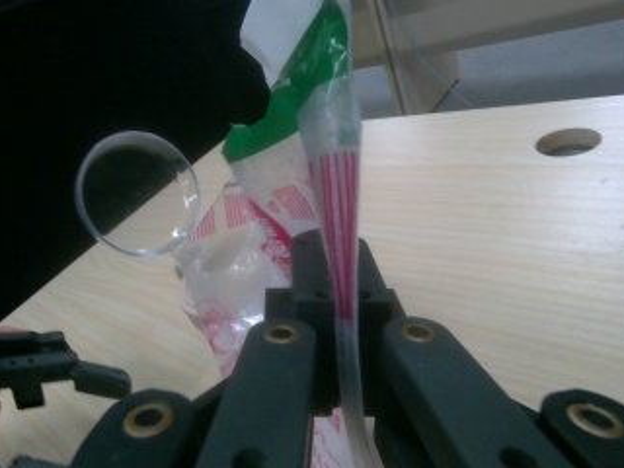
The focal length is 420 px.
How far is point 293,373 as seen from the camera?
6.2cm

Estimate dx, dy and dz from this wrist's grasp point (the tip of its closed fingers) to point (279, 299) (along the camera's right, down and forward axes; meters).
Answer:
(-0.008, 0.005, -0.023)

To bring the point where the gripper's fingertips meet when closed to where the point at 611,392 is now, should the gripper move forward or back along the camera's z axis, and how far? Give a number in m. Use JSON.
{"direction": "forward", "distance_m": 0.106}

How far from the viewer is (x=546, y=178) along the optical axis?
363 mm

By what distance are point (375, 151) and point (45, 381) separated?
15.79 inches

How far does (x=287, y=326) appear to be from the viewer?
0.241 feet

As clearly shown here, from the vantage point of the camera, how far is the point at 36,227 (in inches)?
39.49

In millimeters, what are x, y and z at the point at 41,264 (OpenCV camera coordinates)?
(-684, 77, 1021)

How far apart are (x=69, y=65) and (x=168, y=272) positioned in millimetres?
859

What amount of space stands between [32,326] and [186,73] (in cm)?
98.9

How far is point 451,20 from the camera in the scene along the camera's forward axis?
1555 mm

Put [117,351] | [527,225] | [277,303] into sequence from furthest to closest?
[117,351] → [527,225] → [277,303]

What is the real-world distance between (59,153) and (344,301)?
116.3 centimetres

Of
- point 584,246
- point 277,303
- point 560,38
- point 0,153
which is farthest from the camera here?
point 560,38

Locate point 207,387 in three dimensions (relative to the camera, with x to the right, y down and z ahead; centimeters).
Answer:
(-7.8, 11.4, 30.9)

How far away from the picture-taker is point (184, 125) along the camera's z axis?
1273mm

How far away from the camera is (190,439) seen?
0.175 ft

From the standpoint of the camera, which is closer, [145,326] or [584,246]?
[584,246]

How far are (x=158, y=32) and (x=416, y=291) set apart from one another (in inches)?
46.60

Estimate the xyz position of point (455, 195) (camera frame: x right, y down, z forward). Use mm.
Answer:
(127, -34, 388)

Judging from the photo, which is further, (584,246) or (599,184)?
(599,184)

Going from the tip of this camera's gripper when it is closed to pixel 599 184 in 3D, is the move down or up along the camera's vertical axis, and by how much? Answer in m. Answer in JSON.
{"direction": "up", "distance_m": 0.047}

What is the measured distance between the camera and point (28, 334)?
10.74 inches

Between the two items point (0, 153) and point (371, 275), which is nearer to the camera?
point (371, 275)

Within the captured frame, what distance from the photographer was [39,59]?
3.200 ft

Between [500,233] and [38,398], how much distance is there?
349 mm

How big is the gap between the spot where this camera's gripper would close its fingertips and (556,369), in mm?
192
